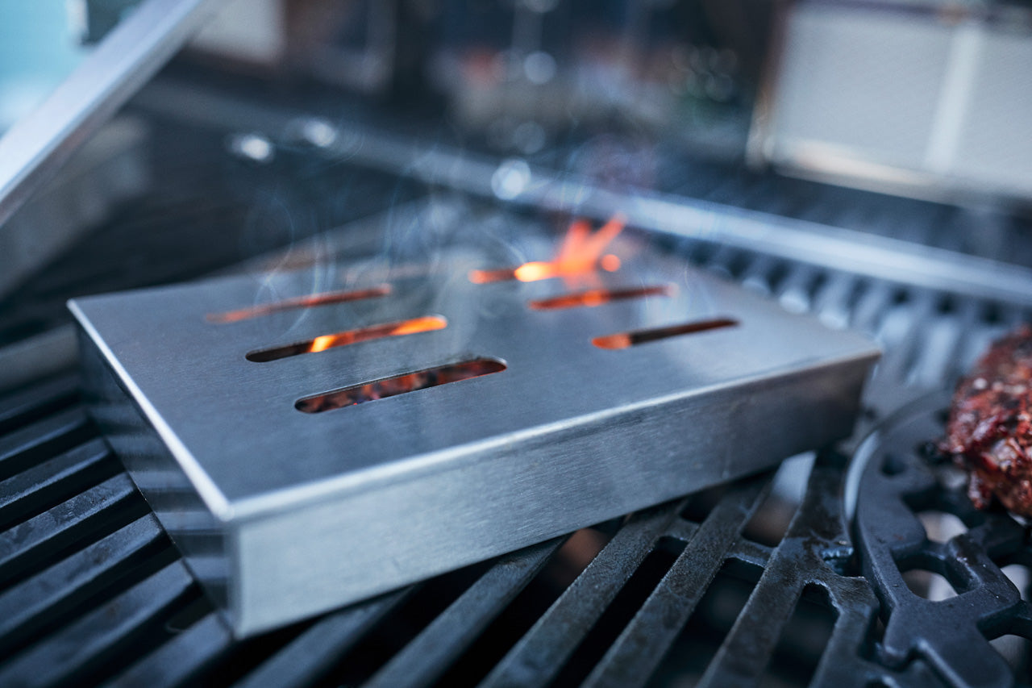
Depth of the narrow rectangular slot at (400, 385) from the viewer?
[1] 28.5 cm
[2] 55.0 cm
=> 1
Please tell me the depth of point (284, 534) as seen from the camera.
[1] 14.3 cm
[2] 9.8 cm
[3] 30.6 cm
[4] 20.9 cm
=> 4
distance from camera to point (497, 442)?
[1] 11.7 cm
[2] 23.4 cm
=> 2
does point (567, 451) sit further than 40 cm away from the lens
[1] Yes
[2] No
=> 2
